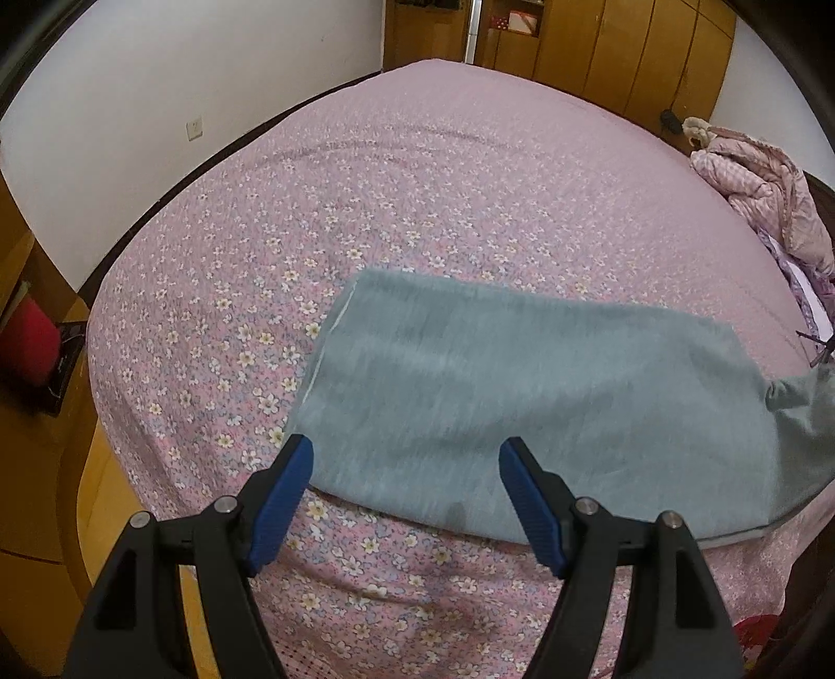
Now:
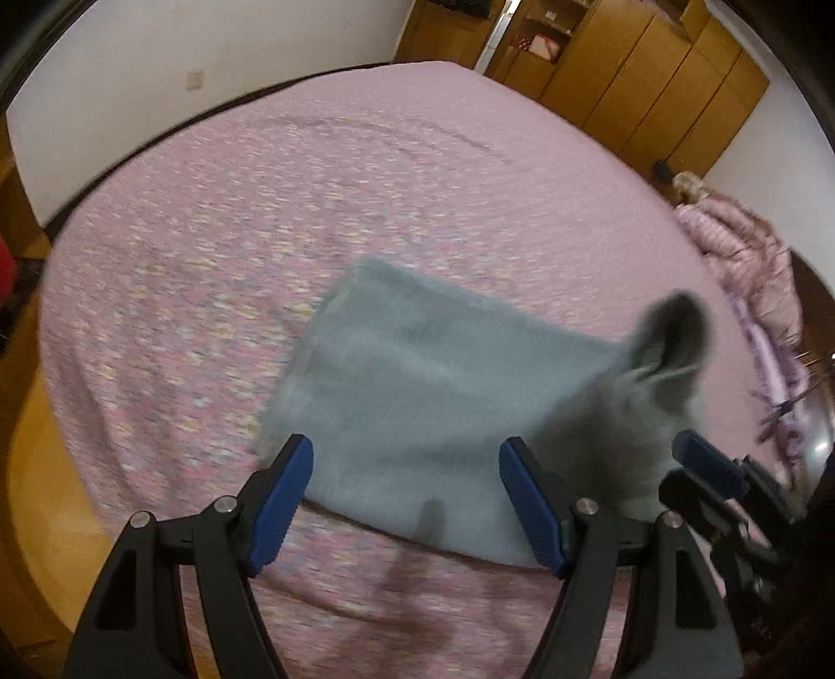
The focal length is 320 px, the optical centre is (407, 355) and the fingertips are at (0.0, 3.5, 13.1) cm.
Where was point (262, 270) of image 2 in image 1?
[273, 300]
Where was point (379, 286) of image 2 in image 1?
[375, 294]
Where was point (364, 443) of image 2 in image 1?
[376, 438]
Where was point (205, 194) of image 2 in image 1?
[215, 242]
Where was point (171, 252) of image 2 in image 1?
[193, 298]
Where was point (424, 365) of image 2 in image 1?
[425, 359]
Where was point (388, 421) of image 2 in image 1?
[397, 416]
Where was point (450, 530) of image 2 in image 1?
[469, 515]
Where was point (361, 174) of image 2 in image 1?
[354, 193]
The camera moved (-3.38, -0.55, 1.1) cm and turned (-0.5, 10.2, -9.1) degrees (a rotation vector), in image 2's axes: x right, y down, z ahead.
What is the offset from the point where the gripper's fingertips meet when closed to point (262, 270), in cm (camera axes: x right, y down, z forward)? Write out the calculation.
Match in image 1: (273, 300)
Lens distortion: noticeable, but triangulation still works here
Corrected for the turn = (273, 300) rotated by (0.5, -10.2, 9.1) degrees = (212, 264)
Disparity in x = 212 - 262 = -50 px
Pixels from centre = 212 - 407 = -195 px
Depth = (focal length * move right - pixels from centre * move ahead) / disparity = (320 * (-3.38) - (-195) * 1.1) / (-50) = (-1081.6 - (-214.5)) / (-50) = -867.1 / (-50) = 17.3 cm
Right of the camera ~ -8.7 cm
Down from the camera ~ -5.1 cm
Offset = (right, down, depth) - fingertips = (-8.7, -5.1, 17.3) - (0.0, 3.5, 13.1) = (-8.7, -8.6, 4.2) cm
Would the fingertips close on that exact spot? no
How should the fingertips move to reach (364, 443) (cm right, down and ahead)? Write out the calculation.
Match in image 1: (376, 438)
Lens distortion: small
Corrected for the turn = (376, 438) rotated by (0.5, -10.2, 9.1) degrees = (304, 427)
Disparity in x = 304 - 364 = -60 px
Pixels from centre = 304 - 407 = -103 px
Depth = (focal length * move right - pixels from centre * move ahead) / disparity = (320 * (-3.38) - (-103) * 1.1) / (-60) = (-1081.6 - (-113.3)) / (-60) = -968.3 / (-60) = 16.1 cm
Right of the camera ~ -2.3 cm
Down from the camera ~ 4.6 cm
Offset = (right, down, depth) - fingertips = (-2.3, 4.6, 16.1) - (0.0, 3.5, 13.1) = (-2.3, 1.1, 3.0) cm
Would the fingertips close on that exact spot? no
